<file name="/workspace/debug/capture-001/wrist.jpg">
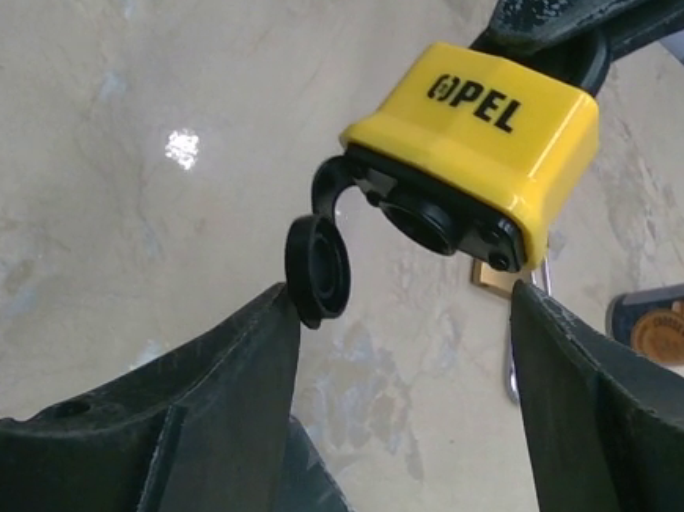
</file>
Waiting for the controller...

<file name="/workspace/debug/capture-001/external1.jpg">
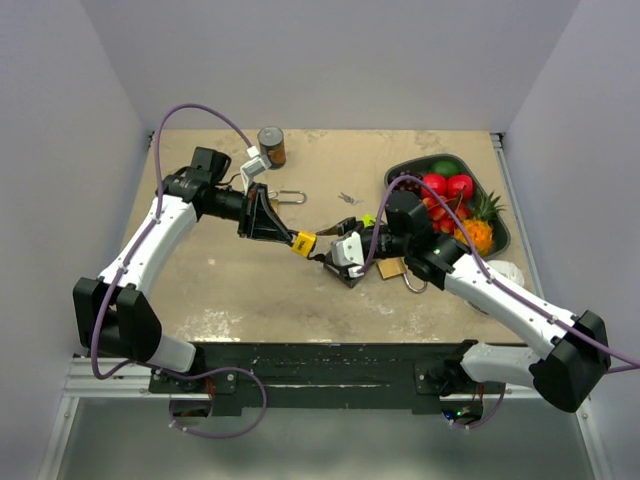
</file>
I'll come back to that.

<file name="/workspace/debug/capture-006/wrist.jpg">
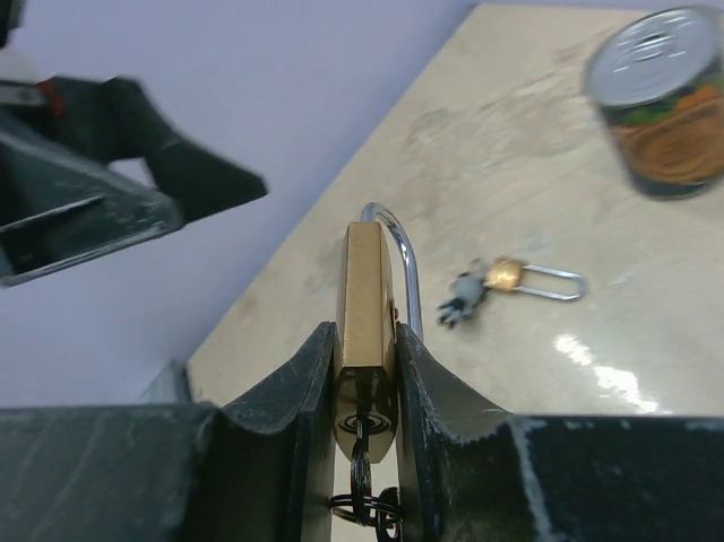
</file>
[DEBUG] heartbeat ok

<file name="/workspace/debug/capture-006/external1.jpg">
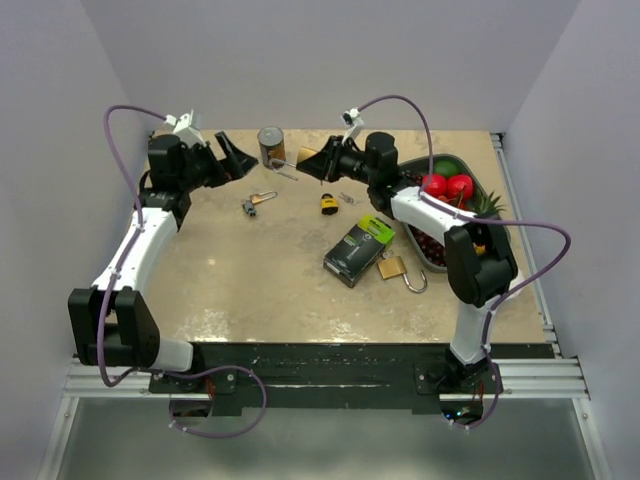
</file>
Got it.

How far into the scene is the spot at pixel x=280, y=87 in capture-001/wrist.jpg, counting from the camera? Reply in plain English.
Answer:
42.8 cm.
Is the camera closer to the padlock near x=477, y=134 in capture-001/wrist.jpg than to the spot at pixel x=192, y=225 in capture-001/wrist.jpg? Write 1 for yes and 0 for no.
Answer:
1
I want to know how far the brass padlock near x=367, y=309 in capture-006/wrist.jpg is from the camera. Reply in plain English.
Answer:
Looks like 10.5 cm.
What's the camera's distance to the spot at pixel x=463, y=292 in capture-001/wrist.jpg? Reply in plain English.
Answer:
Roughly 47.8 cm from the viewpoint.
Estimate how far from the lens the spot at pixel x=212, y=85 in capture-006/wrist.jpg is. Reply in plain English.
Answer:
56.3 cm.
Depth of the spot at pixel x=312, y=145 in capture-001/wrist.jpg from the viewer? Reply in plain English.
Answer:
Somewhere near 43.2 cm.
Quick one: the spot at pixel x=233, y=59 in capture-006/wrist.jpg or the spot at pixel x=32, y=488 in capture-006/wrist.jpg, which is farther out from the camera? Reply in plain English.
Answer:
the spot at pixel x=233, y=59 in capture-006/wrist.jpg
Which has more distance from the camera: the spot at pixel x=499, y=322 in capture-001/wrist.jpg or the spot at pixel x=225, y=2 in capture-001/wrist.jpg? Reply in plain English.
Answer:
It's the spot at pixel x=499, y=322 in capture-001/wrist.jpg.
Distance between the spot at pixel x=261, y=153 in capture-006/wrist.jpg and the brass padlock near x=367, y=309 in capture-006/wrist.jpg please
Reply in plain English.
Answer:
approx 58.1 cm
